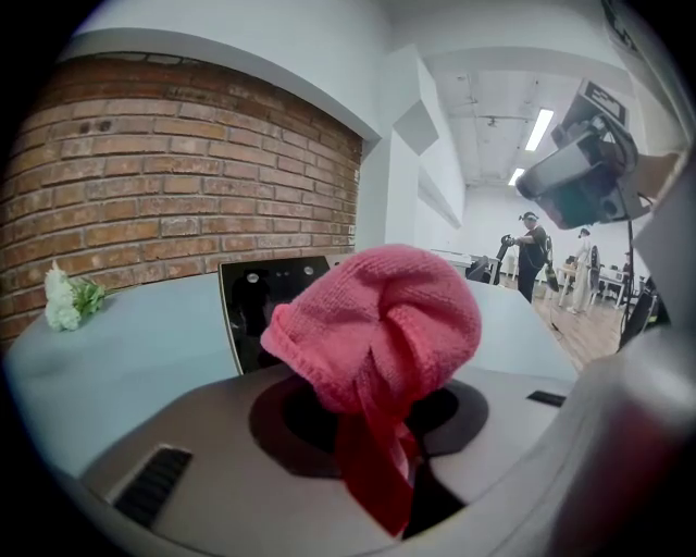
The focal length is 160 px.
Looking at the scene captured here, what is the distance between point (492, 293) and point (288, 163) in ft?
2.655

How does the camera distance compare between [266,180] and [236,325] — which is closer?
[236,325]

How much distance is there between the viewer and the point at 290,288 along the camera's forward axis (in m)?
0.113

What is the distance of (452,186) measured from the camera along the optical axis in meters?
2.282

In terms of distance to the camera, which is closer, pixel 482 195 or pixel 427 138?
pixel 427 138

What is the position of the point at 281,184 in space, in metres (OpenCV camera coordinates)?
(-0.267, -0.323, 0.513)

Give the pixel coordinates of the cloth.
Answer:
(374, 333)

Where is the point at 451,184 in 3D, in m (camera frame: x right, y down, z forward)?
(1.504, -1.420, 2.171)

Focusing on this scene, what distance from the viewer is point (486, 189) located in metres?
3.743

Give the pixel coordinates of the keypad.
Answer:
(261,309)

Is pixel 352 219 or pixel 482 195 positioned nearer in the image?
pixel 352 219

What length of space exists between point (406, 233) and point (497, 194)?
5.068 meters

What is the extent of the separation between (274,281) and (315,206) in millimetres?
631

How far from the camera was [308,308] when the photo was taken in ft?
0.228

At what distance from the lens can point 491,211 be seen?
3.805 m

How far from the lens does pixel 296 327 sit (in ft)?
0.227

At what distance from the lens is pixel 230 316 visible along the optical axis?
8.3cm

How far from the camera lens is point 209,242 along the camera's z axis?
37.8 cm

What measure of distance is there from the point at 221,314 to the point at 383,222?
28.92 inches
